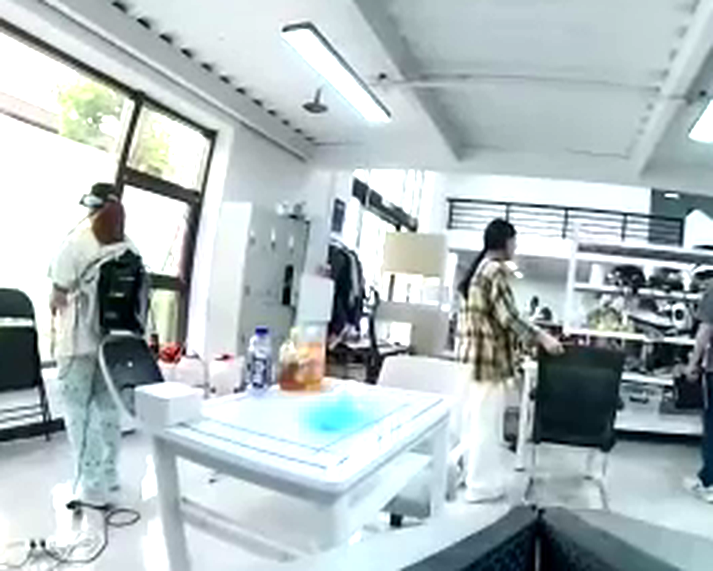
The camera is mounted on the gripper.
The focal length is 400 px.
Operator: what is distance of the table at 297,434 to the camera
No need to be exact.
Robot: 1.0m
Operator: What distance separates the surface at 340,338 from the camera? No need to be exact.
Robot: 5.5m
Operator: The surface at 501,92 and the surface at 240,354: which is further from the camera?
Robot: The surface at 240,354
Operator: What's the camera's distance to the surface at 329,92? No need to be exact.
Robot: 3.8m
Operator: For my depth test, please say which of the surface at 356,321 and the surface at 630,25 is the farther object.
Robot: The surface at 356,321
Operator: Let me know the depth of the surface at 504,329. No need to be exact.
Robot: 2.0m
